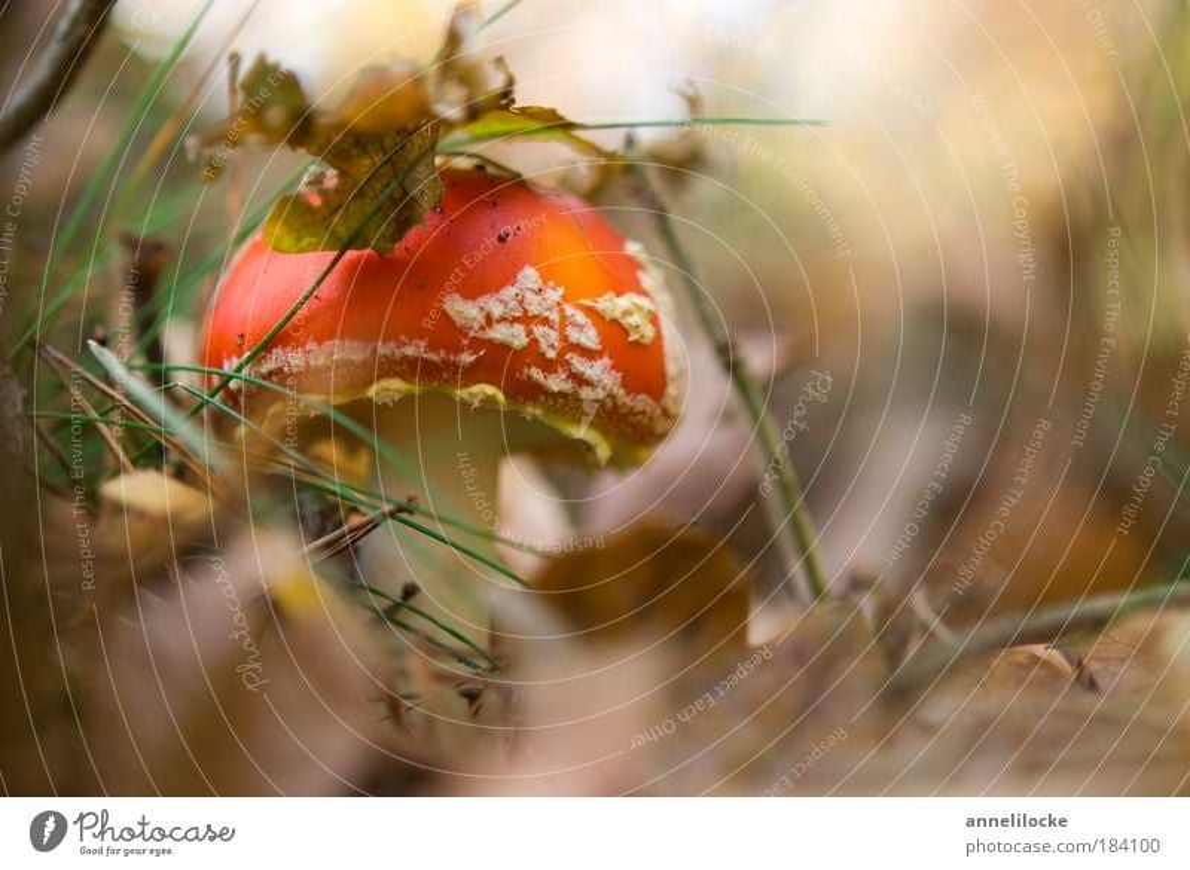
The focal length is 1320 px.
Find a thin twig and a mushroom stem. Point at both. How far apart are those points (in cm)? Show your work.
Thin twig: pixel (740, 379), depth ≈ 24.0 cm
Mushroom stem: pixel (451, 493), depth ≈ 22.6 cm
Difference across the image ≈ 5.5 cm
Depth difference = 24.0 − 22.6 = 1.4 cm
Total distance = √(difference across the image² + depth difference²) = √(5.5² + 1.4²) = 5.7 cm
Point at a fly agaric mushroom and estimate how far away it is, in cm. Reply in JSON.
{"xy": [466, 356], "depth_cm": 20.1}
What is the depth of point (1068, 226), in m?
0.242
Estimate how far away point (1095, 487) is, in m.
0.244
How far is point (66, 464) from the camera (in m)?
0.223
